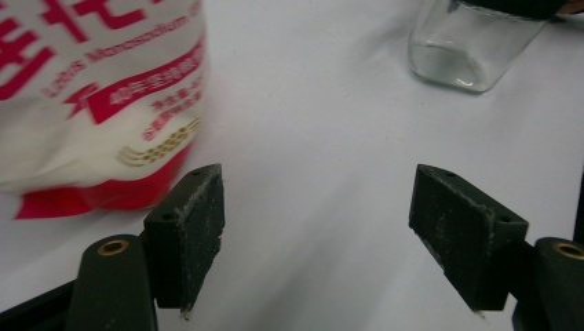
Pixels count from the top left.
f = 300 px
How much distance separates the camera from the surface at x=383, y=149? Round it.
Around 20 centimetres.
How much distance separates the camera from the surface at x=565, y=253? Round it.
Around 6 centimetres.
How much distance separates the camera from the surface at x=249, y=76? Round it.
Around 23 centimetres.
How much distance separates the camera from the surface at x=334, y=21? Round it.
Around 30 centimetres.
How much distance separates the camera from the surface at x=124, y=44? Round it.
Around 10 centimetres.
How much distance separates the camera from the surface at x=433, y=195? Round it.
Around 9 centimetres.
